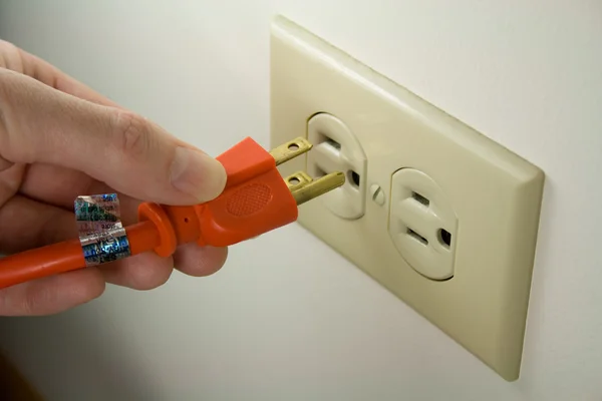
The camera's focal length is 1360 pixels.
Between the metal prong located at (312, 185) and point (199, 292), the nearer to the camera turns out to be the metal prong located at (312, 185).
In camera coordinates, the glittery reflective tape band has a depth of 40.9 centimeters.
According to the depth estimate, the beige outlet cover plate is 38.7 centimeters from the camera.
